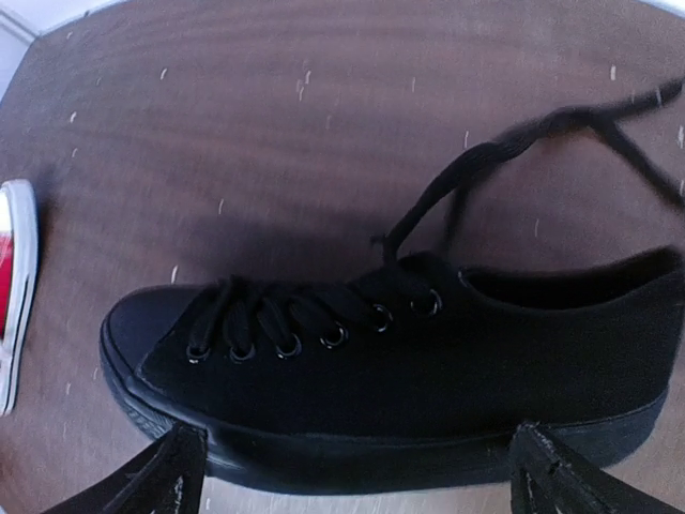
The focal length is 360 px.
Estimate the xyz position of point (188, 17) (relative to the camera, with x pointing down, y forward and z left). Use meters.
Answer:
(-0.220, 0.265, 0.148)

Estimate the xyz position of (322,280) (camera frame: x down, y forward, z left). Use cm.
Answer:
(1.3, 18.7, 1.3)

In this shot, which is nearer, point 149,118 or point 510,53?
point 510,53

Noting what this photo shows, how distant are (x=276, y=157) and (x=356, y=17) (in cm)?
11.7

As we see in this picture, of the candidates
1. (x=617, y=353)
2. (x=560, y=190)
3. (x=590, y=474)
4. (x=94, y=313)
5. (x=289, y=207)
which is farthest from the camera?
(x=94, y=313)

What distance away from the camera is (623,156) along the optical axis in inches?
6.12

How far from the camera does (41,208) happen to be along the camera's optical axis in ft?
0.91

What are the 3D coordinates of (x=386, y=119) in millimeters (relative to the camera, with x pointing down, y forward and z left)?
(-76, 194, -22)

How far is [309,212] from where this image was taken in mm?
195

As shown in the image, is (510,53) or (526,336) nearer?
(526,336)

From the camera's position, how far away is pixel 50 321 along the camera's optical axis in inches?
9.67

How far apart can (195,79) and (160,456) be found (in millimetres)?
261

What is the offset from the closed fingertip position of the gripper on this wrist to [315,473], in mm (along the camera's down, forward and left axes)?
(16, 10, 12)

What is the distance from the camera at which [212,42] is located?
0.25 metres

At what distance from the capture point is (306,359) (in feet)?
0.38

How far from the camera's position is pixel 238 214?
207mm

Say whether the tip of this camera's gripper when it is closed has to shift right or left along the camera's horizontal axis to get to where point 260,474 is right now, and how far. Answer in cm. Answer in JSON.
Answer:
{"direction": "left", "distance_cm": 3.1}

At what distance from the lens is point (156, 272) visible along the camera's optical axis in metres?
0.22

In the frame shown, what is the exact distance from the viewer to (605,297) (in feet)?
0.46

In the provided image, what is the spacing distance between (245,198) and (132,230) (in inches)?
3.91

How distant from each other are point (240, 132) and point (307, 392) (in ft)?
0.57

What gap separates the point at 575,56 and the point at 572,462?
22.2 cm

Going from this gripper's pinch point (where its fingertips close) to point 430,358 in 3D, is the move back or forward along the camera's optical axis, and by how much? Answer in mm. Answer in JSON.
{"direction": "forward", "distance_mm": 21}

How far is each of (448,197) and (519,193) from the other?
37 mm

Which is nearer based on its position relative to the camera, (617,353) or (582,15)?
(617,353)

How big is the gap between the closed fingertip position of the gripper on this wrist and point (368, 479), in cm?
2.3

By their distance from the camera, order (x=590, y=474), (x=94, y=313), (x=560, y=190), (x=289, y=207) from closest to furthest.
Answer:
(x=590, y=474), (x=560, y=190), (x=289, y=207), (x=94, y=313)
